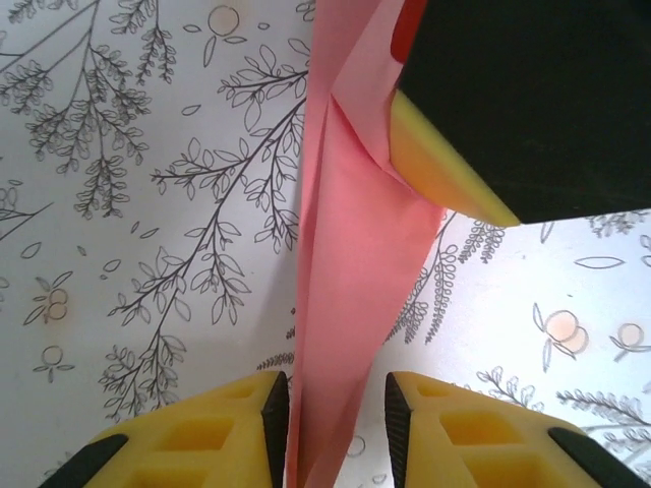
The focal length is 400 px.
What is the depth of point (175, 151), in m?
0.114
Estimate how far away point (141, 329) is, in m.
0.113
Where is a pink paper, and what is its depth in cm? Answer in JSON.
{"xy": [367, 228], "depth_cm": 10.2}
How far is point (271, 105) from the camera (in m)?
0.115
